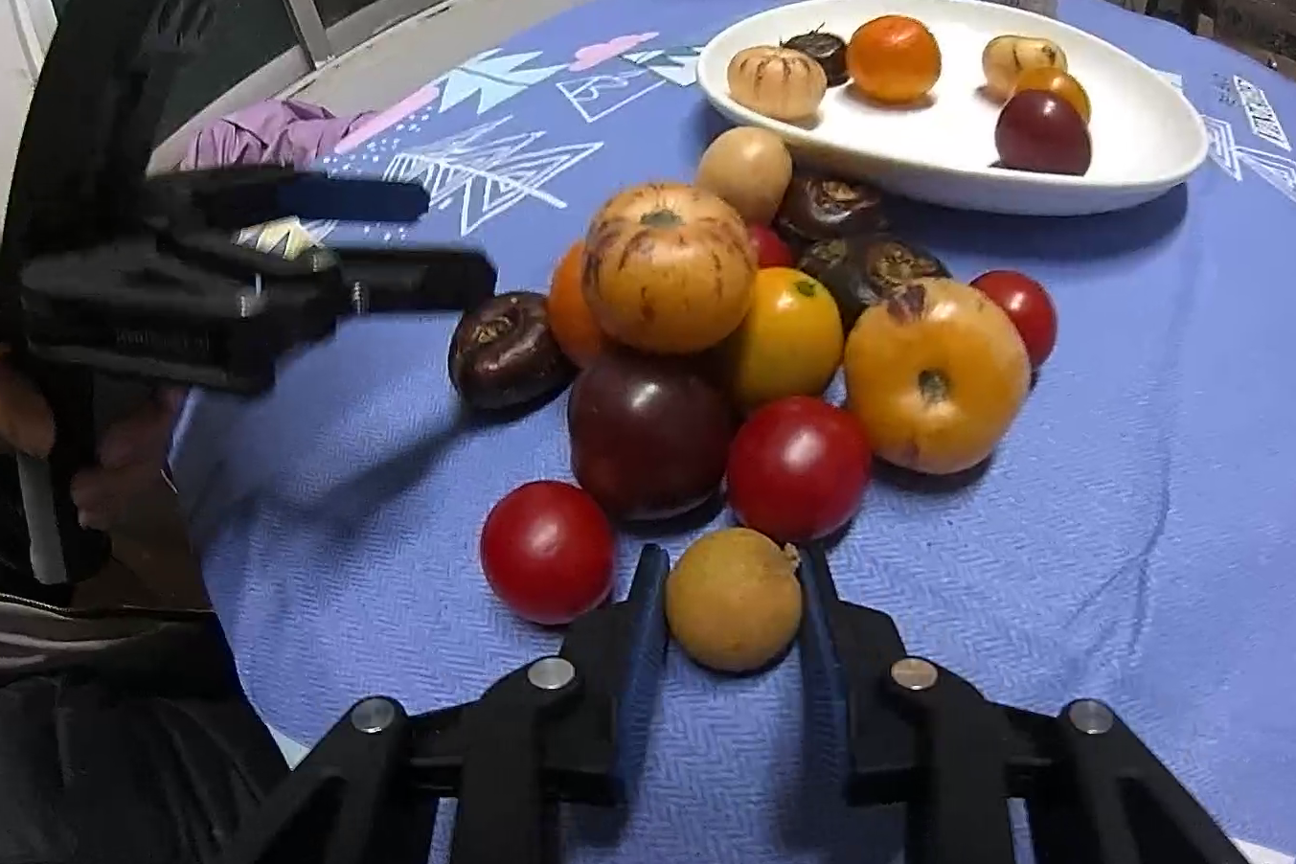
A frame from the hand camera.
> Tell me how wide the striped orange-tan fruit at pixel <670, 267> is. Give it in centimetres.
3.5 centimetres
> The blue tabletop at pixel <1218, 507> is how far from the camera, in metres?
0.120 metres
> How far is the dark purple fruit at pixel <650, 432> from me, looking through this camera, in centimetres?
12.0 centimetres
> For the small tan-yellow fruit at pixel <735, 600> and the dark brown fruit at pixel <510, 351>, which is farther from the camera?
the dark brown fruit
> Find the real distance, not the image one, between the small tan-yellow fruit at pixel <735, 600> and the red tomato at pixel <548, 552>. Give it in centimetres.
3.9 centimetres
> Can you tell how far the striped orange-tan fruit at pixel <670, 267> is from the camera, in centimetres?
10.9 centimetres
